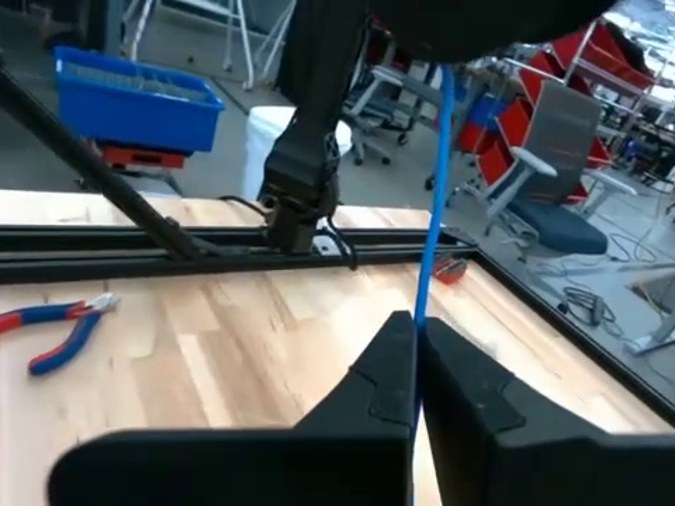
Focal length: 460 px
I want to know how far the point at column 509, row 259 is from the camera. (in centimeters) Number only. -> 252.8
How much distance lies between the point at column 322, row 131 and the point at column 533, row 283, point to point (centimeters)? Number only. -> 238.8
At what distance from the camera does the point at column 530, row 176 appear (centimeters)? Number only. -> 218.8
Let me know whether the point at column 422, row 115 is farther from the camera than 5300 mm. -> no
